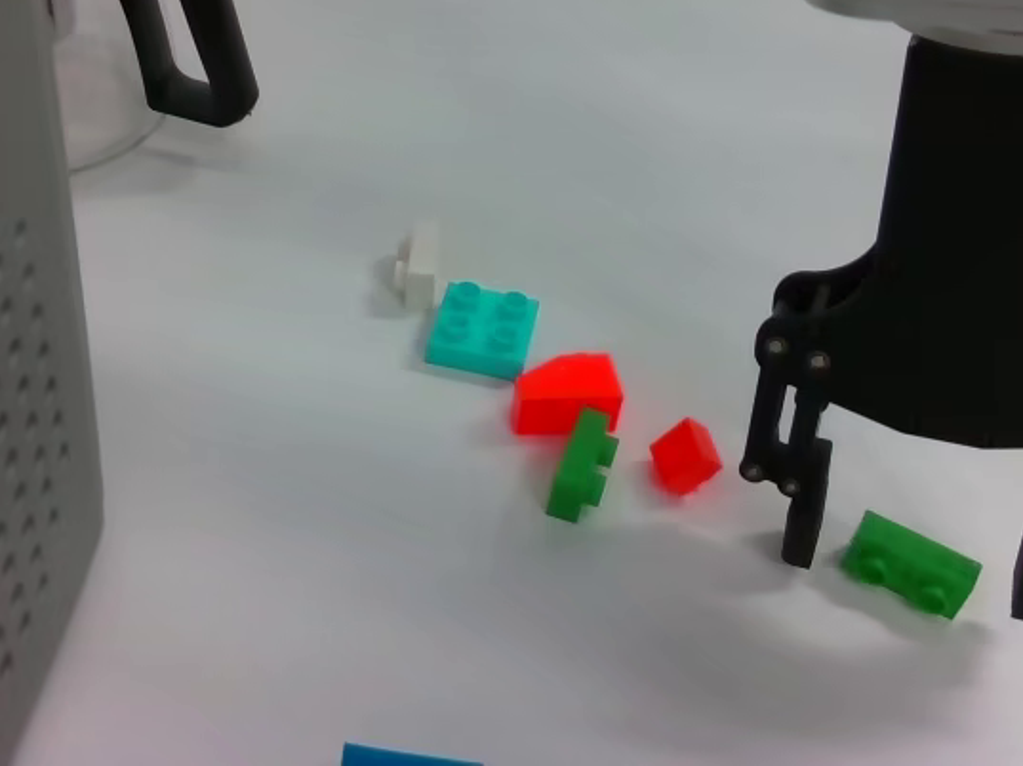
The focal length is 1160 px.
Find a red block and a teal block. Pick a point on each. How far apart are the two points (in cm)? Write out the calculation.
Red block: pixel (576, 383), depth: about 34.0 cm
Teal block: pixel (482, 328), depth: about 36.5 cm
Difference across the image: about 3.1 cm
Depth difference = 36.5 - 34.0 = 2.5 cm
Straight-line distance = sqrt(difference across the image^2 + depth difference^2) = sqrt(3.1^2 + 2.5^2) = 4.0 cm
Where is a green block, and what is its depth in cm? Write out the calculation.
Location: (888, 557)
Edge pixels: (898, 593), (924, 538)
Apparent span = sqrt((924 - 898)^2 + (593 - 538)^2) = 61 px
Actual span: about 1.6 cm
Distance = focal length * actual span / apparent span = 1160 * 1.6 / 61 = 30.4 cm
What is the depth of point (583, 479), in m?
0.316
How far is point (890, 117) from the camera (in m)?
0.494
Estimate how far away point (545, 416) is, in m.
0.341
